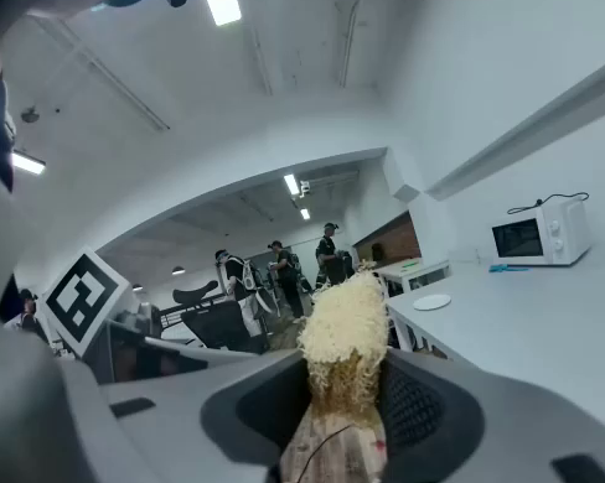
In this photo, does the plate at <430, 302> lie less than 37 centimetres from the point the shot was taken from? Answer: No
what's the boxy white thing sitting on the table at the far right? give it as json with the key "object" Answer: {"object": "microwave"}
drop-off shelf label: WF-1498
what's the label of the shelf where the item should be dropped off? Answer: the drop-off shelf label is WF-1498.
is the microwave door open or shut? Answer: the microwave door is shut.
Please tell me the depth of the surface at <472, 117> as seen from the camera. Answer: 82 centimetres
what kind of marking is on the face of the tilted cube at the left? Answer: it has a blocky black and white square marker pattern, like a fiducial tag.
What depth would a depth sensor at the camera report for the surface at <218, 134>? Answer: 214 centimetres
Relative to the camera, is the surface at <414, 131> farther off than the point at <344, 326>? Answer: Yes
